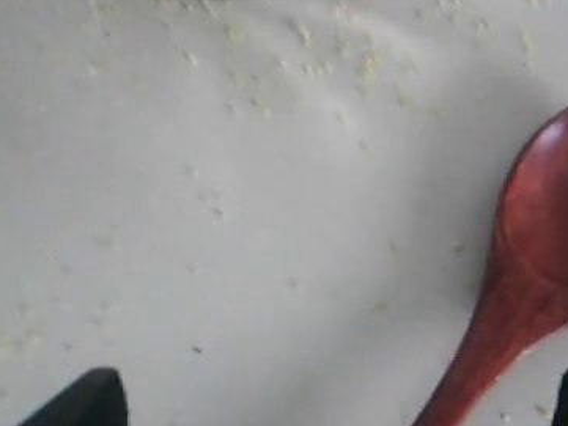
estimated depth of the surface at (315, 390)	18.0 centimetres
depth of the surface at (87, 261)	20.2 centimetres
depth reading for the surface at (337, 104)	21.3 centimetres
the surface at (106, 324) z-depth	19.4 centimetres
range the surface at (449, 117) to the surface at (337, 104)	3.1 centimetres
